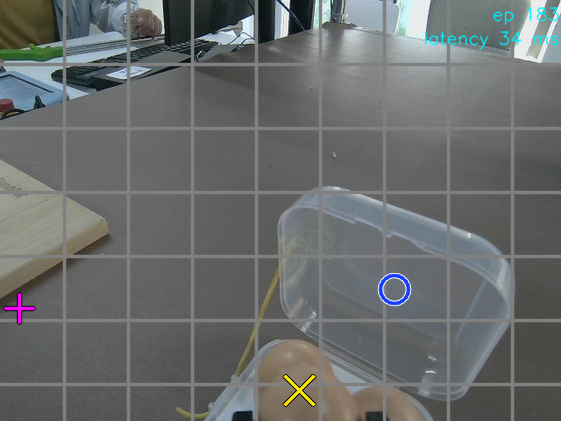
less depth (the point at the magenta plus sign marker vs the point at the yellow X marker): the point at the yellow X marker
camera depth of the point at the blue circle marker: 19.6 centimetres
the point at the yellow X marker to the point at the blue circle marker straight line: 7.0 centimetres
